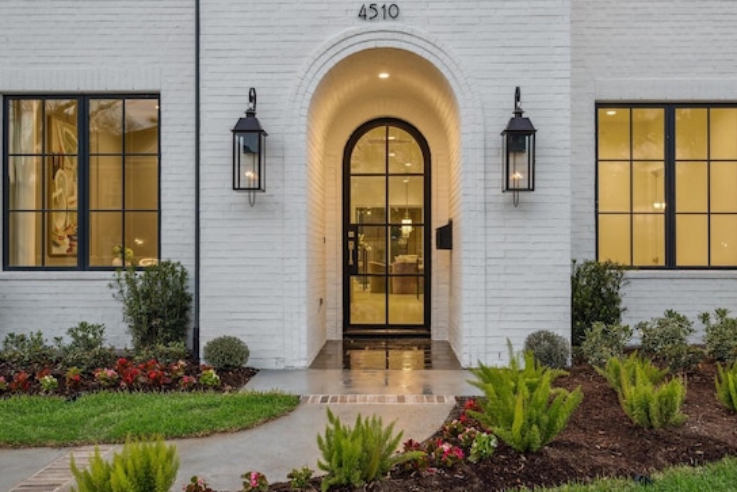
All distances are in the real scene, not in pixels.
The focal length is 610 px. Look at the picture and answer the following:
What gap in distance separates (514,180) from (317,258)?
2668mm

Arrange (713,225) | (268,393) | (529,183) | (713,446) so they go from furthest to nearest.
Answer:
(713,225) > (529,183) > (268,393) > (713,446)

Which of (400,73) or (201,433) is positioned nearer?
(201,433)

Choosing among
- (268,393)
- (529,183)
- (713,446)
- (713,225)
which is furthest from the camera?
(713,225)

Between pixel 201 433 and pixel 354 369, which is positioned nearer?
pixel 201 433

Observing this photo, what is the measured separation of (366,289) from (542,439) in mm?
5403

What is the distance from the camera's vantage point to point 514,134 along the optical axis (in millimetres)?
6344

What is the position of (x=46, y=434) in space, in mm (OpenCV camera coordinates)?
(-2303, 1349, 4399)

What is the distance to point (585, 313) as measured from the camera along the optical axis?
703 cm

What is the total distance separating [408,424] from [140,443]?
2103 millimetres

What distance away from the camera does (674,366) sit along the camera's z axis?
233 inches

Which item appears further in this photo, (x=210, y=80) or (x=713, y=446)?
(x=210, y=80)

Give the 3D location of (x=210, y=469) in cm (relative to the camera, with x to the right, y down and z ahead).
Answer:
(-97, 137, 375)

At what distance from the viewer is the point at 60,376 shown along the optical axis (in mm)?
6136

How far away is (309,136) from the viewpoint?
696cm

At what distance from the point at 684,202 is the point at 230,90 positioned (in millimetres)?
5830

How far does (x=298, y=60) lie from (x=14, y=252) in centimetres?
436

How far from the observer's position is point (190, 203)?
7.54 metres

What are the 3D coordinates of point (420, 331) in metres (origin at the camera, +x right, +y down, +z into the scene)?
(0.76, 1.24, 8.78)

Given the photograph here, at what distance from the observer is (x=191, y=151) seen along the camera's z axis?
755 cm

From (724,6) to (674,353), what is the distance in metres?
4.67

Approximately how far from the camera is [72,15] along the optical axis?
756cm

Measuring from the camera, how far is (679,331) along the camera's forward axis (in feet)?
19.9
